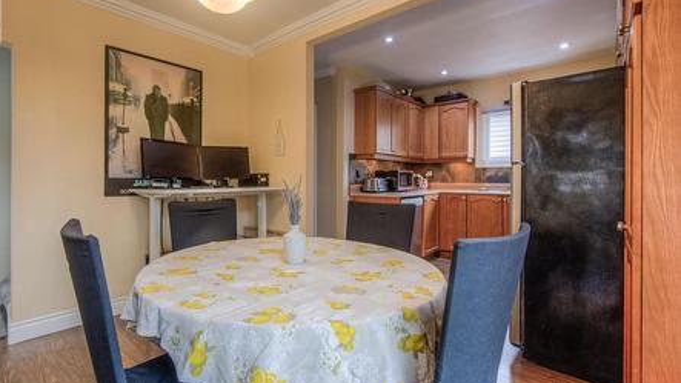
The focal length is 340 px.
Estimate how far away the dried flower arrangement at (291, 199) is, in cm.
158.0
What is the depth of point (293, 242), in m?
1.508
